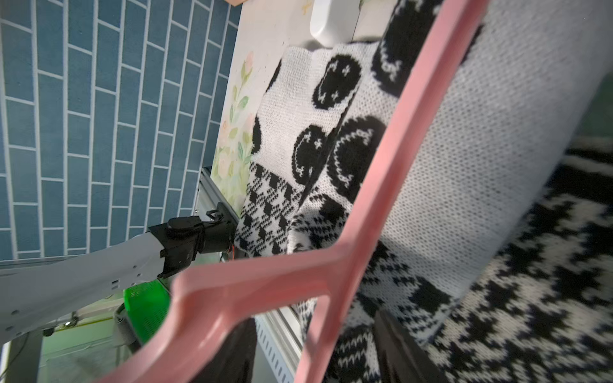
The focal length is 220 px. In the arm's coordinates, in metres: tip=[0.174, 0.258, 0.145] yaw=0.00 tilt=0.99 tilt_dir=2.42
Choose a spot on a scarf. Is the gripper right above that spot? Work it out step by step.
Scarf: pixel (448, 159)
Spot straight below the gripper: (317, 318)
Error right in the picture ≈ 0.039 m
Error up in the picture ≈ 0.073 m
Picture right, in the arm's axes = (cos(yaw), sin(yaw)) = (cos(0.00), sin(0.00)) = (1.000, 0.000)
Picture up, in the arm's axes = (-sin(yaw), cos(yaw)) = (0.000, 1.000)
Move = error right · picture right + error up · picture up = 0.039 · (1.000, 0.000) + 0.073 · (0.000, 1.000) = (0.039, 0.073) m
Target = tip + move = (0.174, 0.258) + (0.039, 0.073) = (0.213, 0.331) m
Length of the move = √(0.039² + 0.073²) = 0.083 m
Lined up (within 0.02 m)? 0.083 ≥ 0.02, so no
